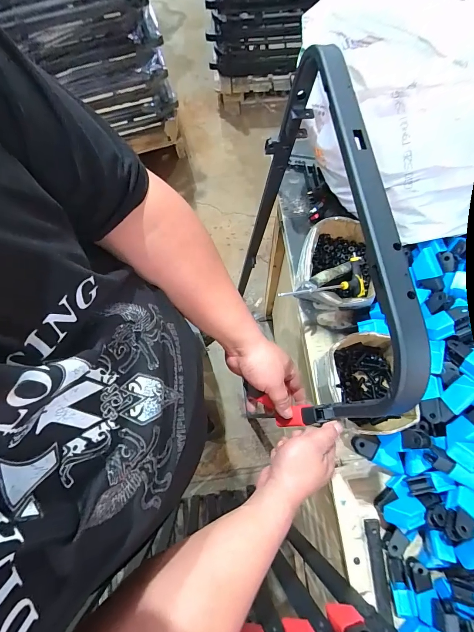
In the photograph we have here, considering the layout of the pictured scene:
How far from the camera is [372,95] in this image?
472 millimetres

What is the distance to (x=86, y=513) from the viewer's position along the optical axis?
19.7 cm

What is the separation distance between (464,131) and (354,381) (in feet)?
1.467

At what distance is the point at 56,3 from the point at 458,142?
51.63 inches

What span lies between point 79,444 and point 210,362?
3.649 feet

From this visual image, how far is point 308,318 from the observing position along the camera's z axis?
62.3cm

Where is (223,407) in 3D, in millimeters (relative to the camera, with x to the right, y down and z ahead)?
(-57, 374, 1293)

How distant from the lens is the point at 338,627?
1.309 ft

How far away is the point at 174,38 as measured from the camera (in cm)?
180.6

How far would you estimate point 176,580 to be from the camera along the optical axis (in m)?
0.284

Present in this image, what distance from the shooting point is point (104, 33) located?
112.0 centimetres

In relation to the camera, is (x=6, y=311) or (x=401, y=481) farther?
(x=401, y=481)

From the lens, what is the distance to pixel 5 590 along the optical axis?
0.155m

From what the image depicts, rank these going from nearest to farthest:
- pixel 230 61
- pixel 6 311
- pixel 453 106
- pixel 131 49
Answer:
1. pixel 6 311
2. pixel 453 106
3. pixel 131 49
4. pixel 230 61

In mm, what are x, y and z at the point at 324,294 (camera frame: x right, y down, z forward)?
(154, -38, 551)

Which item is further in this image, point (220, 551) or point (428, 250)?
point (428, 250)

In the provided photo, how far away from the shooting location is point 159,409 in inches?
10.20

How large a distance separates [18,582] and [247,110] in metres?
2.008

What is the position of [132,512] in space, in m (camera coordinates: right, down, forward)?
(-0.080, 0.151, 0.242)

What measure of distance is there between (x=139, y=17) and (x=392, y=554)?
1.622 m

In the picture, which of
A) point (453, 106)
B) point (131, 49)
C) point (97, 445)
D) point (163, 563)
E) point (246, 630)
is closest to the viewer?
point (97, 445)

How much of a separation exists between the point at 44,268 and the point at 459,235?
0.650 m

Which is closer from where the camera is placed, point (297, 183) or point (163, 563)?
point (163, 563)
